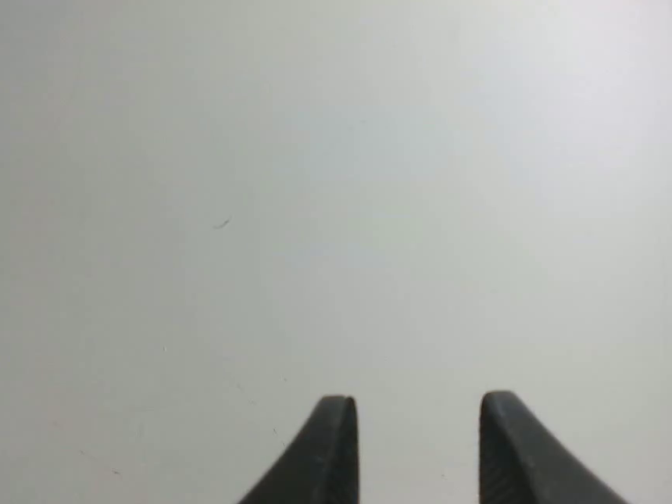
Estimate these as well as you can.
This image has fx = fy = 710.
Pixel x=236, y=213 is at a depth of 84 cm.
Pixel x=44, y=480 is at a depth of 89 cm.
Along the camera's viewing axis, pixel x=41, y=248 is 85 cm out.
